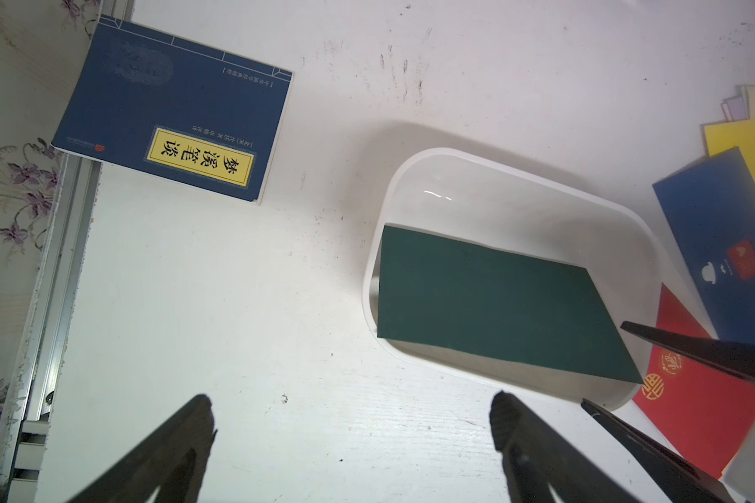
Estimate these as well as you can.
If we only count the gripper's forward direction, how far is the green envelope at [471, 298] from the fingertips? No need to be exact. 14 centimeters.
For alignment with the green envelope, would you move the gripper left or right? Right.
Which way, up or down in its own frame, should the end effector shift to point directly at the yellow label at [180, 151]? Up.
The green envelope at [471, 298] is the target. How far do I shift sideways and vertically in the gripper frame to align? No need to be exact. Right 10 centimeters and down 6 centimeters.
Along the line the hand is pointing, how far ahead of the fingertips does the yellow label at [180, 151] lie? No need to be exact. 21 centimeters.
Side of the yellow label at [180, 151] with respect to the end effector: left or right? Left.
